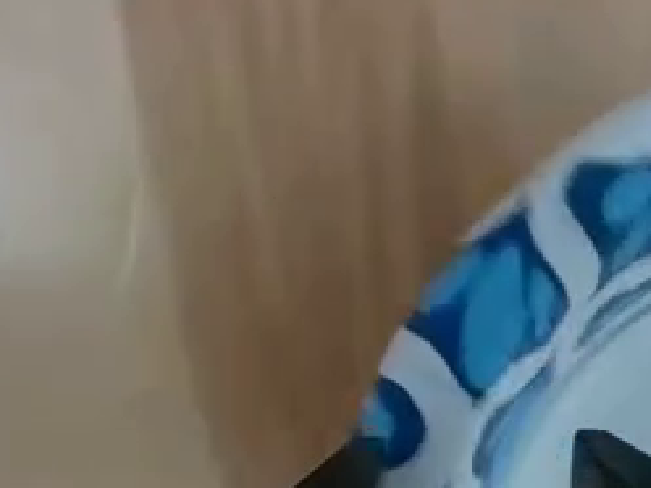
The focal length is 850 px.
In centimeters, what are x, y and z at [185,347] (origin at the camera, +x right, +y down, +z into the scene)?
(-2.1, 1.6, 13.3)

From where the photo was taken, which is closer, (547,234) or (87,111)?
(547,234)

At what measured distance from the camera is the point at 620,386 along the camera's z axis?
12.9 centimetres

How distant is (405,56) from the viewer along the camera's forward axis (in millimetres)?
135

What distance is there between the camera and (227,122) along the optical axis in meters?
0.131

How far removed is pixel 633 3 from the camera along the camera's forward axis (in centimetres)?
14.0

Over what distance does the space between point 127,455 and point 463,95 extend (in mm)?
77

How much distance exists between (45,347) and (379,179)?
5.7cm

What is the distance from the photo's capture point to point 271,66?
5.19 inches

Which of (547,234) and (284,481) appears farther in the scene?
(284,481)

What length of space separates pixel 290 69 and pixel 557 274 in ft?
0.181

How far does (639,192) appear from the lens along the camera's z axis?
0.100m

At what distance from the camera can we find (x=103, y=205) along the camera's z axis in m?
0.130

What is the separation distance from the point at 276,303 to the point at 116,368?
0.026 metres

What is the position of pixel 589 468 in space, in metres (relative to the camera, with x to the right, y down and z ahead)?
(0.030, 0.026, 0.094)

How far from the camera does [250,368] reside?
5.29 inches

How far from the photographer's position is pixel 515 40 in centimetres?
13.7

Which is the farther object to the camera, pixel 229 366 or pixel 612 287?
pixel 229 366

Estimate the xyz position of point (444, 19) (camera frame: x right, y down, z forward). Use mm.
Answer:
(19, -35, 135)

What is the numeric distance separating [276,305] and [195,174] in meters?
0.023
